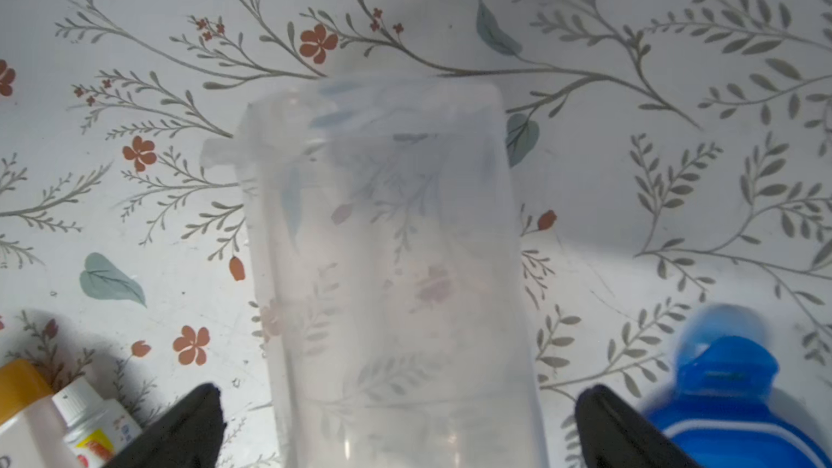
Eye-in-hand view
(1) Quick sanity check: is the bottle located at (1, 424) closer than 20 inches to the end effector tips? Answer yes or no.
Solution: Yes.
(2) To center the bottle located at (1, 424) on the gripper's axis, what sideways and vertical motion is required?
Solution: 6.0 inches to the left, 1.8 inches down.
